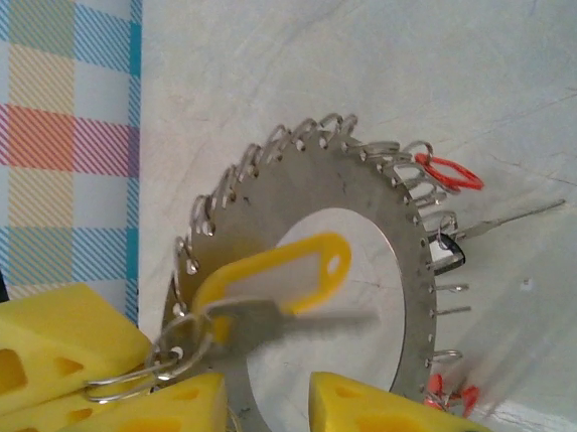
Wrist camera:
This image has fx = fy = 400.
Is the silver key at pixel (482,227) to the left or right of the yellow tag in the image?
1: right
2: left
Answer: 1
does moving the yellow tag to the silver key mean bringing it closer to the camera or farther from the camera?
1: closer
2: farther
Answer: 2
